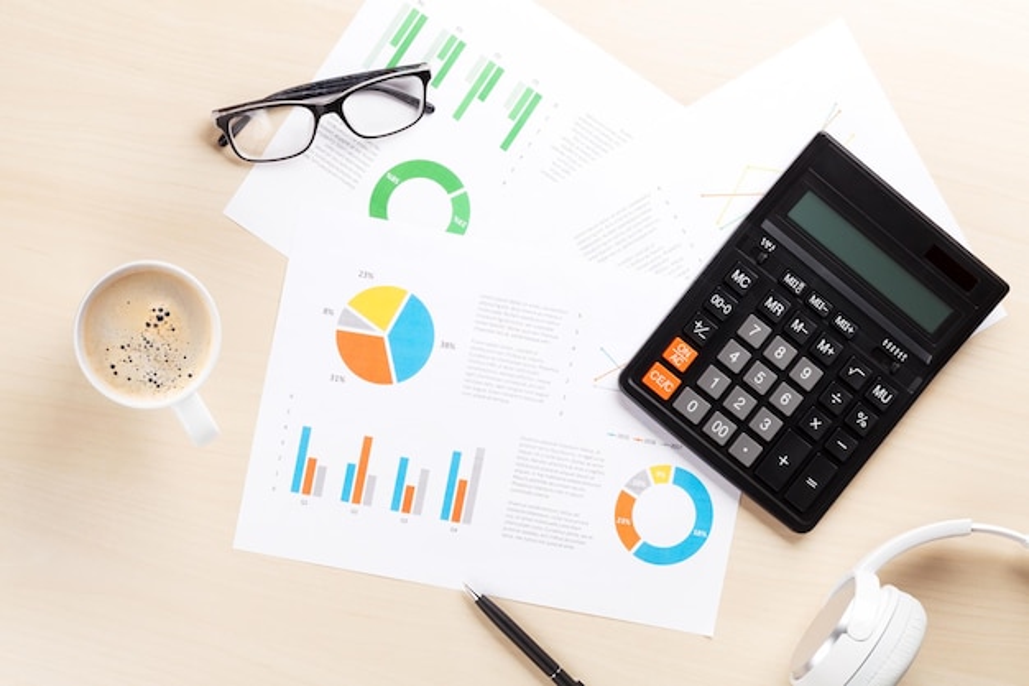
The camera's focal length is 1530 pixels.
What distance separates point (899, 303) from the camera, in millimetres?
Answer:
Roughly 936 millimetres
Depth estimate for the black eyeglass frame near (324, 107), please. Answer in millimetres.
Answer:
Roughly 927 millimetres
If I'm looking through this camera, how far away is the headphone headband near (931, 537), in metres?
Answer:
Roughly 0.929 metres
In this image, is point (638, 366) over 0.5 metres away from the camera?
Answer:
Yes
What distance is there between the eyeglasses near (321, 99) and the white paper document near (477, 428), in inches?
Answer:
Roughly 8.8 inches
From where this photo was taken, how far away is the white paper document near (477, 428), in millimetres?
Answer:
Roughly 950 millimetres
